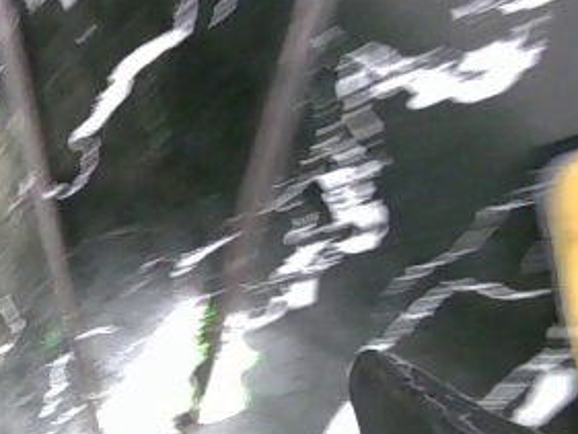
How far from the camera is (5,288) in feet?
0.889

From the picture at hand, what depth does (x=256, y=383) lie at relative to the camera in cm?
29.6

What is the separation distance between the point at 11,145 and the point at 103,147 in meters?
0.032

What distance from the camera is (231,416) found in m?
0.295

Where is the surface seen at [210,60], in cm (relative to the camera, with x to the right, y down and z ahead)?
(-2.8, -5.4, 28.1)

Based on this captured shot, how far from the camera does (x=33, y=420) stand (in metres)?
0.278

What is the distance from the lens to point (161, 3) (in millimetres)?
275

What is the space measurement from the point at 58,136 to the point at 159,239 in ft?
0.165

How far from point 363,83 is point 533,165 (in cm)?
7.2

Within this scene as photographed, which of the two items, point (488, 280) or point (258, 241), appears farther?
point (488, 280)

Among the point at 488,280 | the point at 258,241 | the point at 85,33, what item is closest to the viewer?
the point at 85,33

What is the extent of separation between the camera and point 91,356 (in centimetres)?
28.1

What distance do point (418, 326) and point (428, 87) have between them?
87 millimetres

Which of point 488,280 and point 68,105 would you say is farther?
point 488,280

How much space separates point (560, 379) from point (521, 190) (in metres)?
0.076

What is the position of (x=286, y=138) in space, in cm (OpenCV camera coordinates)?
(-0.2, -2.7, 29.0)

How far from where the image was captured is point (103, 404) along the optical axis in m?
0.283

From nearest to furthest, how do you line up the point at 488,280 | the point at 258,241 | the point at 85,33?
the point at 85,33 < the point at 258,241 < the point at 488,280

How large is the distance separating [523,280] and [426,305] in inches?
1.50

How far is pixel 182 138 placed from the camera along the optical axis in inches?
11.07

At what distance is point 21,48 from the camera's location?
0.265 metres

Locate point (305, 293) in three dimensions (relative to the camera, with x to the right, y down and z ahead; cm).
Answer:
(0.5, 2.8, 29.7)

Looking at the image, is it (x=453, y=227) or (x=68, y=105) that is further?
(x=453, y=227)
